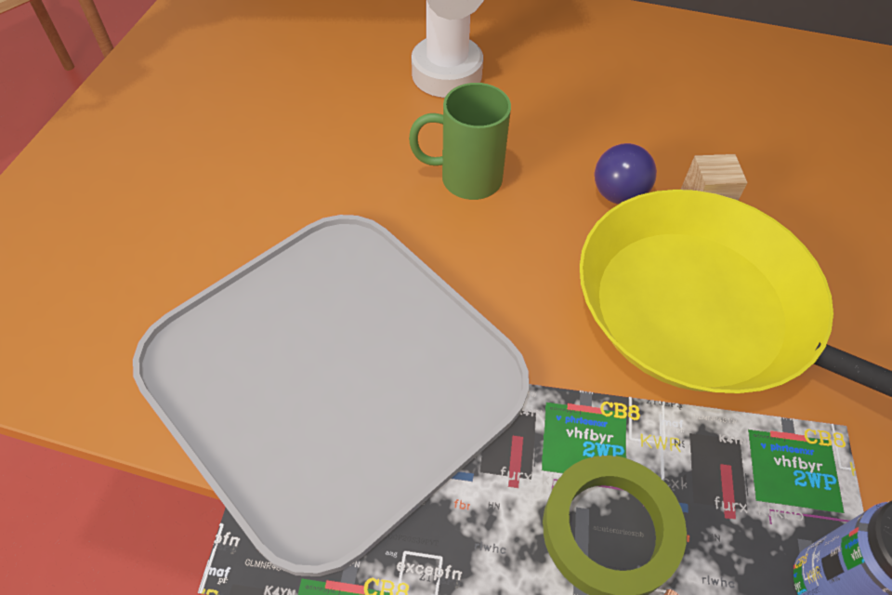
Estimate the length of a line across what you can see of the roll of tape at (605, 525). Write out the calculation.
Physical size ≈ 11.5 cm
Endpoints: (543, 525), (685, 525)
Apparent size = 685 − 543 = 142 px
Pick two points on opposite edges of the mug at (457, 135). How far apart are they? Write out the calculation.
Physical size ≈ 11.8 cm
Endpoints: (451, 192), (464, 84)
Apparent size = √((464 − 451)² + (192 − 84)²) = 109 px
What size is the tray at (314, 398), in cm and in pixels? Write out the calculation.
Physical size ≈ 28.8 cm
Endpoints: (205, 479), (456, 293)
Apparent size = √((456 − 205)² + (479 − 293)²) = 312 px
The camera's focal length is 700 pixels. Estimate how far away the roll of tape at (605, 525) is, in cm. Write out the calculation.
Depth = focal length × physical size / apparent size = 700 × 11.5 / 142 = 56.7 cm
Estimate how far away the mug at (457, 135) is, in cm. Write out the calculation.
Depth = focal length × physical size / apparent size = 700 × 11.8 / 109 = 75.8 cm
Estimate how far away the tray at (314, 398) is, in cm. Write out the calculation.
Depth = focal length × physical size / apparent size = 700 × 28.8 / 312 = 64.6 cm
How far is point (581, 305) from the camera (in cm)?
71.4
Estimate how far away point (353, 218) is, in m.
0.758
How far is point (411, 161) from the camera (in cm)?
82.6
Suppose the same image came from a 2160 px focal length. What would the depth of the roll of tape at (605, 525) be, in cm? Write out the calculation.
Depth = focal length × physical size / apparent size = 2160 × 11.5 / 142 = 174.9 cm
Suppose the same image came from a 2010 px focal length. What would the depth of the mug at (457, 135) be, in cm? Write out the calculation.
Depth = focal length × physical size / apparent size = 2010 × 11.8 / 109 = 217.6 cm
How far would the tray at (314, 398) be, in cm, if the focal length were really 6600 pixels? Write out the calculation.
Depth = focal length × physical size / apparent size = 6600 × 28.8 / 312 = 609.2 cm
